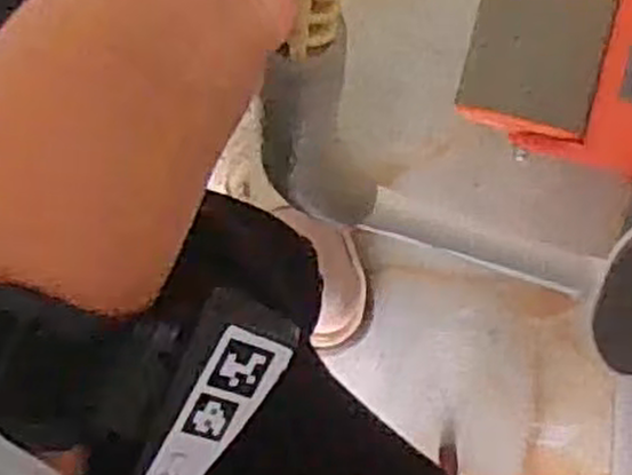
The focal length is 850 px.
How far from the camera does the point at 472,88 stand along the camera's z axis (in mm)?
598

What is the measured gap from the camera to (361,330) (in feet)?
2.371

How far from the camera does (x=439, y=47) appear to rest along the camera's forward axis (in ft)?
2.317

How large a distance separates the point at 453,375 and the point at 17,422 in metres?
0.535

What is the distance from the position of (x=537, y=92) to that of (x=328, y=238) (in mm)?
195

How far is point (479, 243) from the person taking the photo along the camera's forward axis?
520 mm

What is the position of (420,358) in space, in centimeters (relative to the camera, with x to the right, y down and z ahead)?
(8.9, 10.3, 72.4)

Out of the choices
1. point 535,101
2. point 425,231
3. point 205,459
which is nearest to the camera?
point 205,459

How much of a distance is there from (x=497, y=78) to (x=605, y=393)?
0.925 feet

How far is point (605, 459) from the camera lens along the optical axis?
2.244 ft

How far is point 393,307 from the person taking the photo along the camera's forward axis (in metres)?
0.725

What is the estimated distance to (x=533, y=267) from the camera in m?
0.529

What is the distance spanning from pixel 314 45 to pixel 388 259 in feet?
1.424

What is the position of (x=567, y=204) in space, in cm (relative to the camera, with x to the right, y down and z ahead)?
(21.0, -2.7, 68.9)

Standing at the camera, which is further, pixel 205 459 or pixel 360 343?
pixel 360 343

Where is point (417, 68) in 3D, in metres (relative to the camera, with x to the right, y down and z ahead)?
(0.086, -0.143, 0.711)

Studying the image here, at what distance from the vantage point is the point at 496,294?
711 mm

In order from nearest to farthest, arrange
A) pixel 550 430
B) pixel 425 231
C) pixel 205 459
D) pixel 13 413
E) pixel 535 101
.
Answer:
1. pixel 13 413
2. pixel 205 459
3. pixel 425 231
4. pixel 535 101
5. pixel 550 430

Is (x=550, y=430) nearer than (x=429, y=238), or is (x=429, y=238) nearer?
(x=429, y=238)

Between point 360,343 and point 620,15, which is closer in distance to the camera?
point 620,15

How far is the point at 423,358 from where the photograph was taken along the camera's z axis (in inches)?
28.51

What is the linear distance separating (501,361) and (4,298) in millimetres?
543

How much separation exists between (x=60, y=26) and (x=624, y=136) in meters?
0.395
